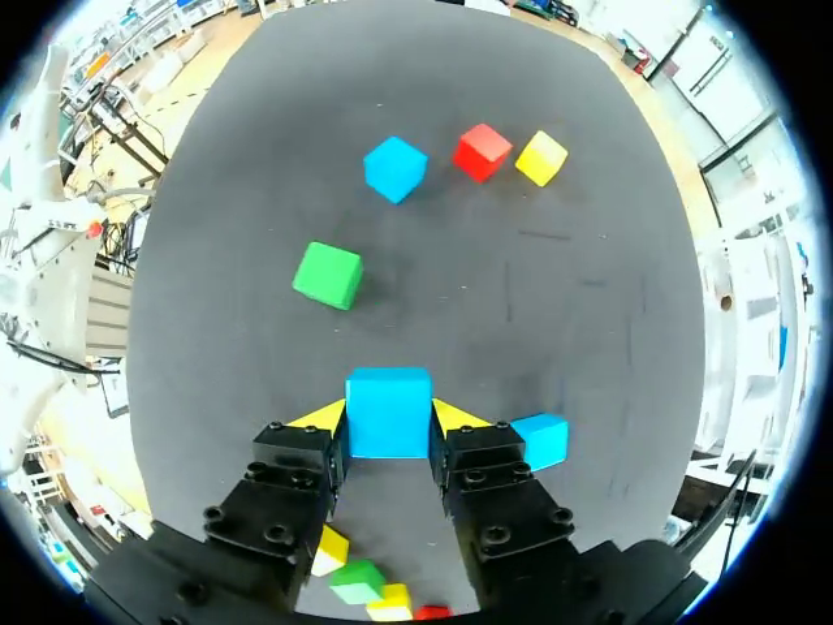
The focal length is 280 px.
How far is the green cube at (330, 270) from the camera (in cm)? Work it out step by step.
True size ≈ 3.1 cm
Edge pixels: (319, 301), (338, 249)
Apparent size = √((338 − 319)² + (301 − 249)²) = 55 px
Depth = focal length × true size ÷ apparent size = 280 × 3.1 ÷ 55 = 15.8 cm
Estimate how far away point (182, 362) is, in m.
0.162
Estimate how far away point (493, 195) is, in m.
0.190
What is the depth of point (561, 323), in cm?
17.6
